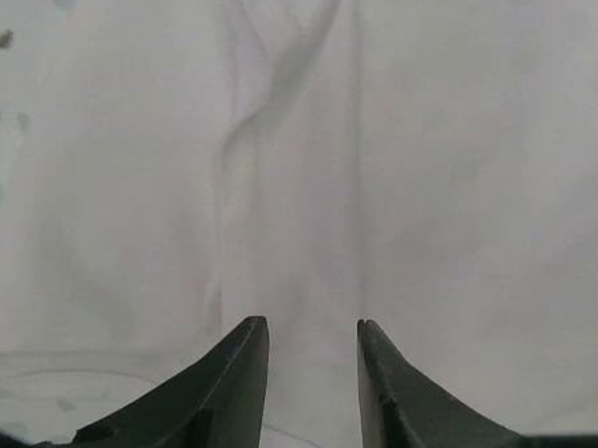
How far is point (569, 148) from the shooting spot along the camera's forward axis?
21.3 centimetres

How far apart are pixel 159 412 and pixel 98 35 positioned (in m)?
0.183

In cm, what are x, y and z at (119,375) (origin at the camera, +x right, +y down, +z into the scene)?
(-8.1, 6.9, 23.7)

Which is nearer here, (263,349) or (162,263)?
(263,349)

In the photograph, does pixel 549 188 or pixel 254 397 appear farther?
pixel 549 188

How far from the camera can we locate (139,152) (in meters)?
0.223

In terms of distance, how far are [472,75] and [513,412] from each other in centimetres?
15.4

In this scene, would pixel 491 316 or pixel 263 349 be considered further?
pixel 491 316

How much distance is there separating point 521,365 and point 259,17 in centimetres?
19.0

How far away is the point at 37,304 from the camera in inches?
9.24

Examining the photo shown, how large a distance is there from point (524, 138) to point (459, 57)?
0.044 metres

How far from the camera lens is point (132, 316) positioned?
233mm

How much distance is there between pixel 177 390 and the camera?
9.2 centimetres

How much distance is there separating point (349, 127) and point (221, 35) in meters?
0.064

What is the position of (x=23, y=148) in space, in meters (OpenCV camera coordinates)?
(-0.115, -0.031, 0.226)

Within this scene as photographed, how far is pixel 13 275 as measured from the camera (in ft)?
0.765

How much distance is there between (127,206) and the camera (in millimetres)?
227

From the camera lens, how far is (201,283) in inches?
9.03

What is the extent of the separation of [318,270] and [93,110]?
115 mm

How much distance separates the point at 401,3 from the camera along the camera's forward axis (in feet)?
0.688

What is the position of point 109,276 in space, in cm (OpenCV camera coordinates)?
(-8.3, 2.3, 23.1)
